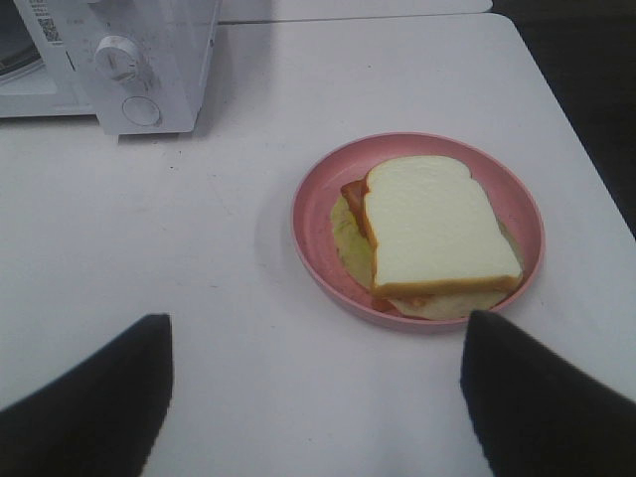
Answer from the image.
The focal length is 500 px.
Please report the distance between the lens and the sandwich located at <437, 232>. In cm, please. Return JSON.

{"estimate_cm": 39}

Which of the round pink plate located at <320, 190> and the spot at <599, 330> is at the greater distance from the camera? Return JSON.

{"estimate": "round pink plate located at <320, 190>"}

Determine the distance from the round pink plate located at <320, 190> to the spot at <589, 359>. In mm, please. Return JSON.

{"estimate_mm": 257}

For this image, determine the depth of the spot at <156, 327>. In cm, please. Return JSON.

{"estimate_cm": 11}

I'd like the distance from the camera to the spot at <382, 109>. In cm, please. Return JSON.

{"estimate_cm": 57}

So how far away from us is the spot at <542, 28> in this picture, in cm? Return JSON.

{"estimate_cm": 200}

